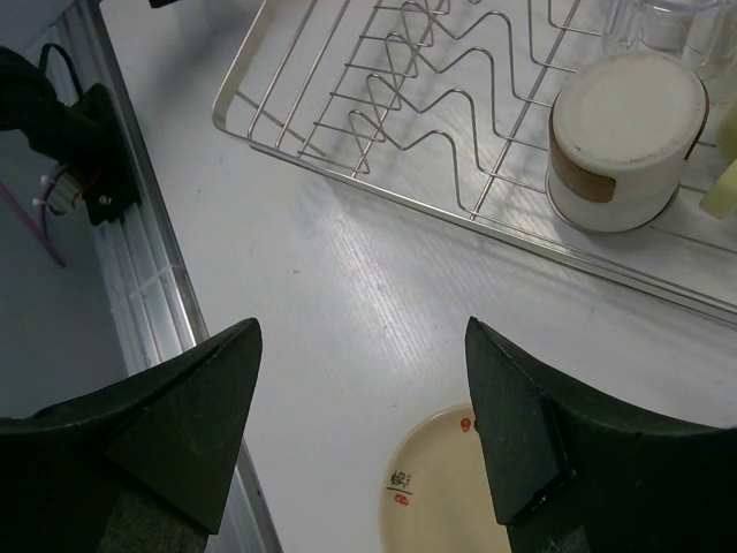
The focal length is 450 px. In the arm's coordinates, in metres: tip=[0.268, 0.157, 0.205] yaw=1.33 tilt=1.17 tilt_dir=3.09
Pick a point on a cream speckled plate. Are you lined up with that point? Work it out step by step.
Cream speckled plate: pixel (435, 507)
Spot straight below the gripper: (480, 365)
Offset right in the picture ~ -0.034 m
Offset up in the picture ~ -0.096 m
Picture right, in the arm's axes = (cos(yaw), sin(yaw)) = (cos(1.33), sin(1.33)) = (0.238, 0.971)
Picture up, in the arm's axes = (-sin(yaw), cos(yaw)) = (-0.971, 0.238)
Move = offset right * picture right + offset up * picture up = -0.034 * (0.238, 0.971) + (-0.096) * (-0.971, 0.238) = (0.085, -0.056) m
Goal = tip + move = (0.268, 0.157) + (0.085, -0.056) = (0.353, 0.101) m
Distance to move = sqrt(0.085**2 + (-0.056)**2) = 0.102 m
Lined up (within 0.02 m)? 0.102 >= 0.02, so no
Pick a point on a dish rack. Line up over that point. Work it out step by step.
Dish rack: pixel (416, 103)
Spot straight below the gripper: (480, 365)
Offset right in the picture ~ -0.042 m
Offset up in the picture ~ 0.220 m
Picture right, in the arm's axes = (cos(yaw), sin(yaw)) = (cos(1.33), sin(1.33)) = (0.238, 0.971)
Picture up, in the arm's axes = (-sin(yaw), cos(yaw)) = (-0.971, 0.238)
Move = offset right * picture right + offset up * picture up = -0.042 * (0.238, 0.971) + 0.220 * (-0.971, 0.238) = (-0.224, 0.012) m
Goal = tip + move = (0.268, 0.157) + (-0.224, 0.012) = (0.044, 0.169) m
Distance to move = sqrt((-0.224)**2 + 0.012**2) = 0.224 m
Lined up before moving (within 0.02 m)? 0.224 >= 0.02, so no
